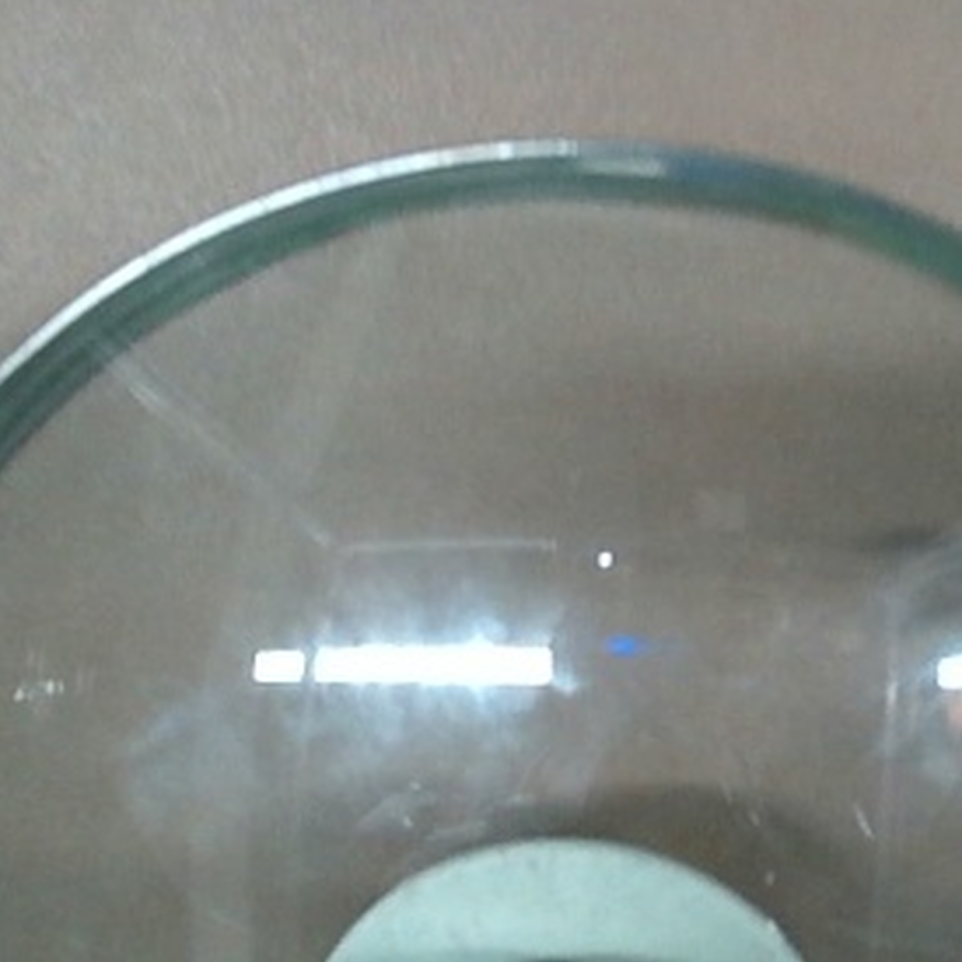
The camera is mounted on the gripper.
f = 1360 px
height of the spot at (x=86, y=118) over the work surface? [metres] ~0.000 meters.
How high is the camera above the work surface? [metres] ~0.192 meters.
